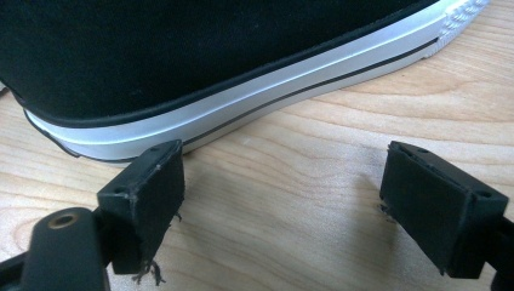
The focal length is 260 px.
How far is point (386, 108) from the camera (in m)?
0.12
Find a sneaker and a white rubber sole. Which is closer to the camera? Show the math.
Sneaker: pixel (131, 75), depth ≈ 7.4 cm
White rubber sole: pixel (411, 39), depth ≈ 11.0 cm
Depths: 7.4 < 11.0
Closer to the camera: sneaker
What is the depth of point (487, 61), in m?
0.13
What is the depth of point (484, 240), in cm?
6.2
